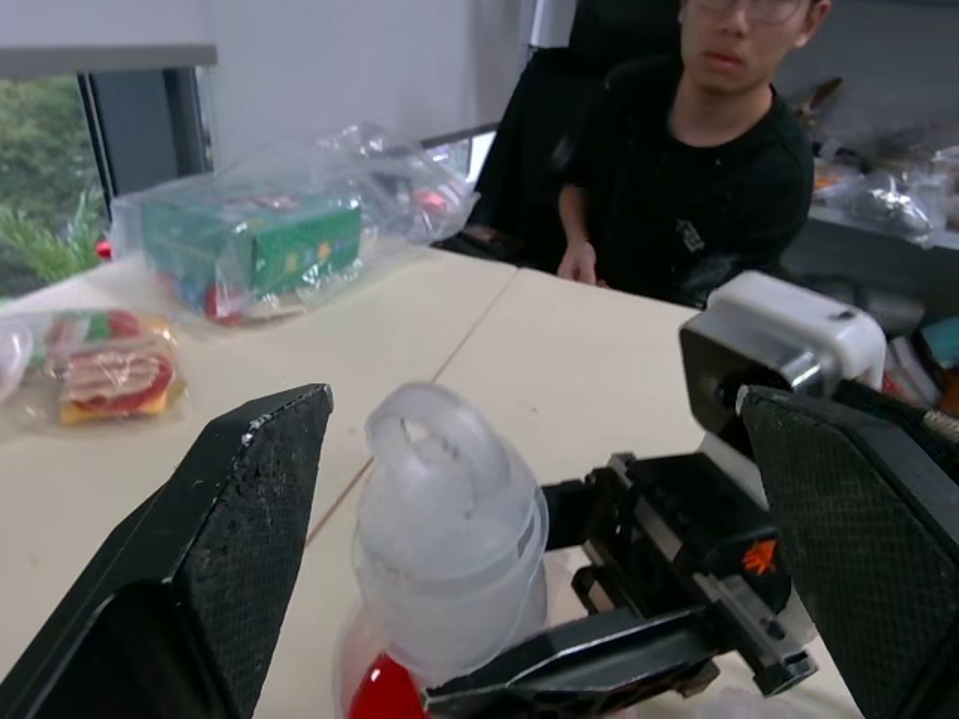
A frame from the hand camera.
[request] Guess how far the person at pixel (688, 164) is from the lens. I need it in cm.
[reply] ~89.3 centimeters.
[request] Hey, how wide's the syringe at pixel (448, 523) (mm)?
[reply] ~46 millimeters.
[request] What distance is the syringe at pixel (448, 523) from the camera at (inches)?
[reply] ~5.0 inches.
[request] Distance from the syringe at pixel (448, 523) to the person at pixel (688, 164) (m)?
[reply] ~0.897 meters.
